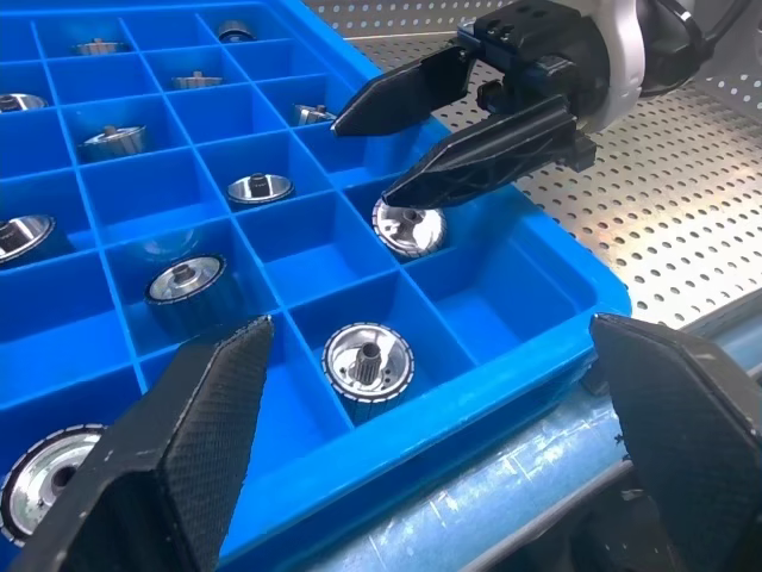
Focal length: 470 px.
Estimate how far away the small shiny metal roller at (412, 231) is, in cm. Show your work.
Real span ≈ 3.6 cm
Edge pixels: (373, 225), (443, 237)
Span in the image = √((443 - 373)² + (237 - 225)²) = 71 px
Distance from the camera = focal length · real span / span in the image = 470 · 3.6 / 71 = 23.8 cm
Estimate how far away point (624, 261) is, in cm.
30.3
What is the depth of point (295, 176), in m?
0.265
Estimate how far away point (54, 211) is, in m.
0.219
